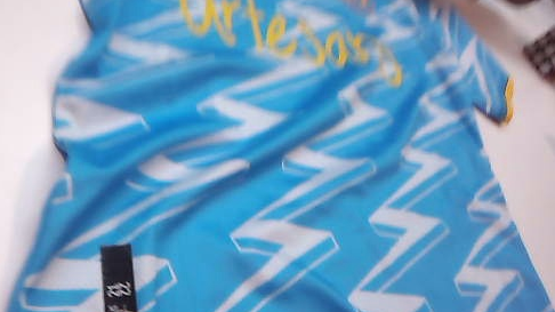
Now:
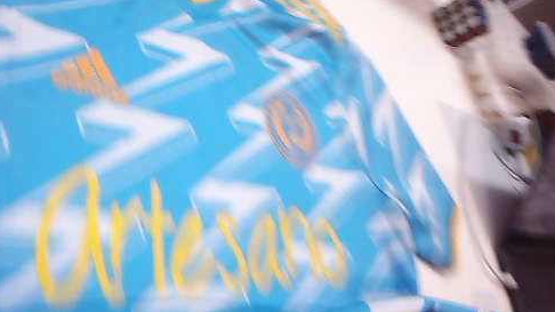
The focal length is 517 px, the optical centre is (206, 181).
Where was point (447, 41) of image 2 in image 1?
[543, 75]
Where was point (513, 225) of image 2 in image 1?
out of view
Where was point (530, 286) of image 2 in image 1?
out of view
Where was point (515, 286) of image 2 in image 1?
out of view
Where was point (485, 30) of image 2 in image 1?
out of view
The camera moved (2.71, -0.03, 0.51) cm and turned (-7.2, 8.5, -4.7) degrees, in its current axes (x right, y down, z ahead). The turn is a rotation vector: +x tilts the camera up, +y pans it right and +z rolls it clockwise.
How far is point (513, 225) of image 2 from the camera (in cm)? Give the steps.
Match in image 1: out of view, so can't triangulate
Depth by eye ≈ 70.6 cm
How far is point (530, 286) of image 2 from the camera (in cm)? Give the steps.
Match in image 1: out of view, so can't triangulate
Depth by eye ≈ 66.2 cm
